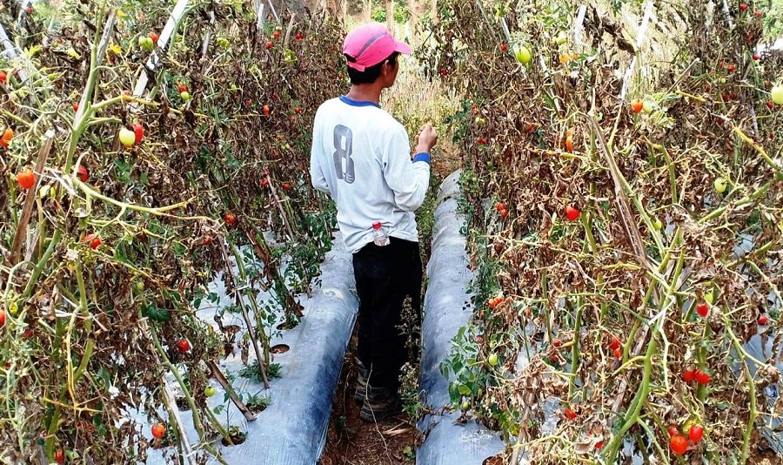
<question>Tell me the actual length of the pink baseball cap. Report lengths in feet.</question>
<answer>About 1 ft, I think.</answer>
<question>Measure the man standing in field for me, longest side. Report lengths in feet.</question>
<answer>Estimated 5 ft.</answer>
